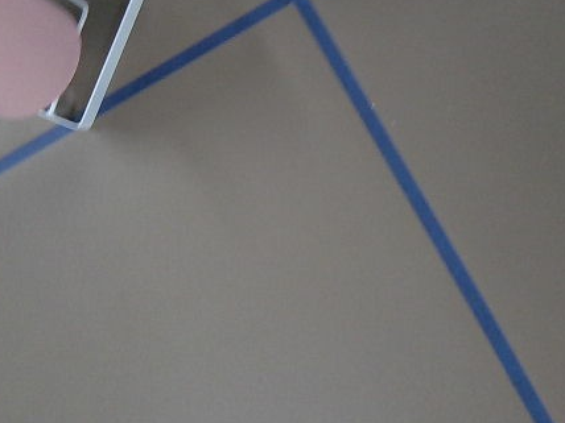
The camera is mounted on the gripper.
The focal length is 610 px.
I want to know how far the surface at <498, 235> is from the camera. No need to be exact. Tell me briefly.
Estimated at 15 in.
Is the surface at <189, 185> more distant from the camera than 37 in?
No.
Camera distance of the surface at <128, 220>? No need to be exact. Tell me briefly.
About 16 in.
